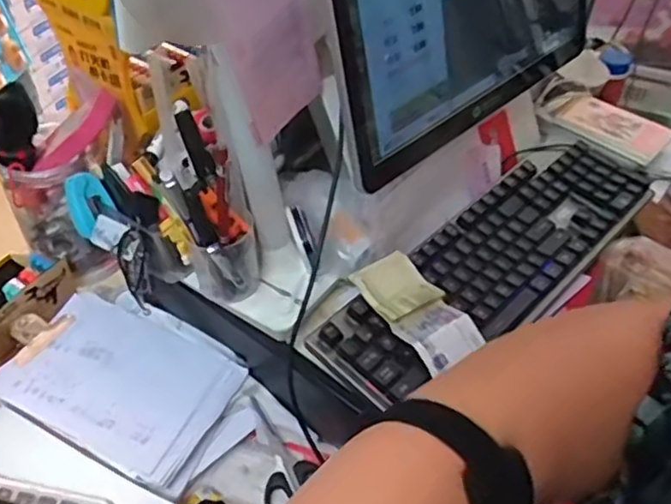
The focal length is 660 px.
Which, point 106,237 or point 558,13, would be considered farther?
point 558,13

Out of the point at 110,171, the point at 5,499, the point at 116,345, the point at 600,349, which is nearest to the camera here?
the point at 600,349

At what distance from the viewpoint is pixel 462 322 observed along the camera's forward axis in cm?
59.9

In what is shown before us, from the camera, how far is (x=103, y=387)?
671 mm

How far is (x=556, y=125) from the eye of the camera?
85.1cm

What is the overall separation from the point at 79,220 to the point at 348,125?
0.933 feet

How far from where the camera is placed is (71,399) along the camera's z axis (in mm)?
650

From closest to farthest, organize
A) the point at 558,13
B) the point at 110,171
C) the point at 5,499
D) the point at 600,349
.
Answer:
the point at 600,349, the point at 5,499, the point at 110,171, the point at 558,13

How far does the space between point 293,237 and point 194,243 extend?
0.098 metres

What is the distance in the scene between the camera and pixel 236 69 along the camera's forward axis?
54.1cm

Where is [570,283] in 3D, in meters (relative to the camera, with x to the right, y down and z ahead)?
(0.233, 0.031, 0.685)

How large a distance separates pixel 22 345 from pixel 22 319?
2.9cm

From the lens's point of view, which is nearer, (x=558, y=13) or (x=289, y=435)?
(x=289, y=435)

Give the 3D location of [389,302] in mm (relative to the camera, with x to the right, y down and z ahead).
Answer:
(49, 46, 613)

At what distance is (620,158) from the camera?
0.815m

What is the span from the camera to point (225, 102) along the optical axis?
1.847 ft

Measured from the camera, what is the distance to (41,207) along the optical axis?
74.8cm

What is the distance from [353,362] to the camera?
22.75 inches

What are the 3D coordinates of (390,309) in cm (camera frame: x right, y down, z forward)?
(4.9, 5.1, 60.3)

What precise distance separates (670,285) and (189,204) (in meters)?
0.633

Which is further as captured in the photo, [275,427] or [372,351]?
[275,427]

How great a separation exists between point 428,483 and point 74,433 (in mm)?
466

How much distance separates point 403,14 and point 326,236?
0.216m
